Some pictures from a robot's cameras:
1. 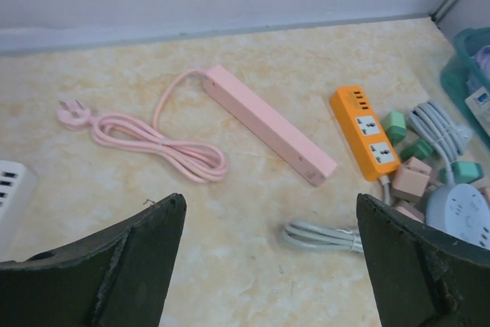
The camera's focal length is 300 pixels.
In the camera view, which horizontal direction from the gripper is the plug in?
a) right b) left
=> a) right
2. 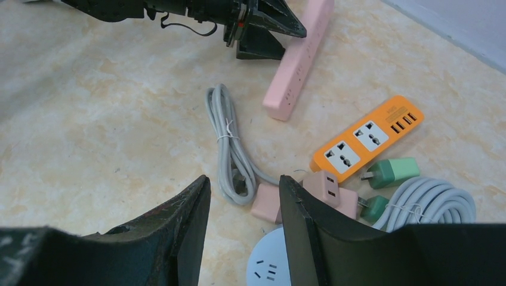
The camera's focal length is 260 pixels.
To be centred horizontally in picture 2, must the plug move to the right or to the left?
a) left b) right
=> a) left
